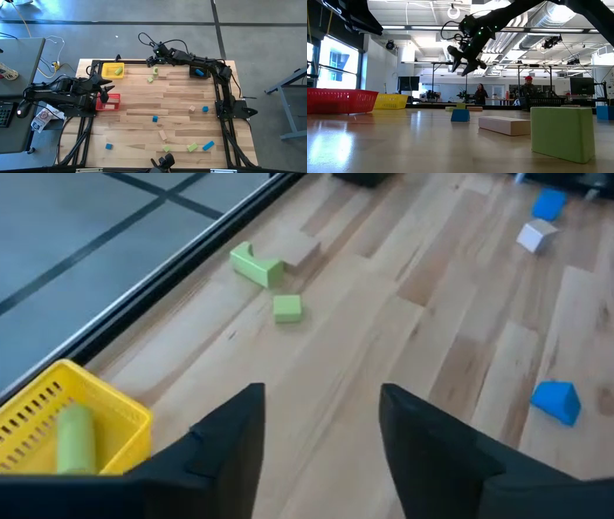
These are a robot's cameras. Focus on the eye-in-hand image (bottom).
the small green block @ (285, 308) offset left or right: 0.021 meters to the left
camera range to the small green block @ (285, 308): 0.432 meters
